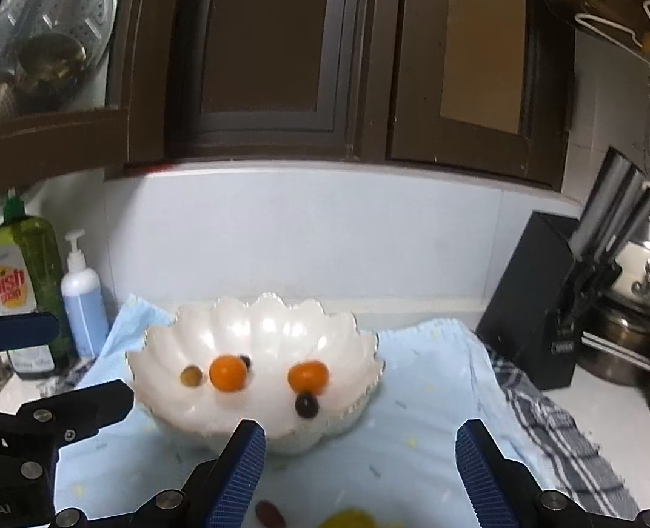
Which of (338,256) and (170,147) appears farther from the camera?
(170,147)

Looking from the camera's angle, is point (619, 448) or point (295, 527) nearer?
point (295, 527)

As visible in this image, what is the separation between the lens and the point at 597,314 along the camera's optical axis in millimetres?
456

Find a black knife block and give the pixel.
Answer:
(537, 301)

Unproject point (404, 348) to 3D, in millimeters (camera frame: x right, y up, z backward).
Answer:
(113, -119, -512)

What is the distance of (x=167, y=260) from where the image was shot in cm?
50.5

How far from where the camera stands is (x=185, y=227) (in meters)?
0.49

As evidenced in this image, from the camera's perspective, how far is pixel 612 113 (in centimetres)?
49.8

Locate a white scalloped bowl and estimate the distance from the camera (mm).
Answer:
(264,319), 512 mm

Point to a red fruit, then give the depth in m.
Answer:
(270, 516), 0.246 m

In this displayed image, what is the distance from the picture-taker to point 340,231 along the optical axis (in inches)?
20.79

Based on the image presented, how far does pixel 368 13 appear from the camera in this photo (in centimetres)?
50.6

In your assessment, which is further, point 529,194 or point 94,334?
point 529,194

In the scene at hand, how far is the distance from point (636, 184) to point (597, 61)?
38.3cm

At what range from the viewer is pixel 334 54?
22.85 inches

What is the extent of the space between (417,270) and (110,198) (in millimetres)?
469

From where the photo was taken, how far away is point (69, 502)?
232 millimetres

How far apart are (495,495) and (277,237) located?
47.0 cm

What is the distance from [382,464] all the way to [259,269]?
0.32 m

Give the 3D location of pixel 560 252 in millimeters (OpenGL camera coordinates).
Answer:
(276, 23, -381)
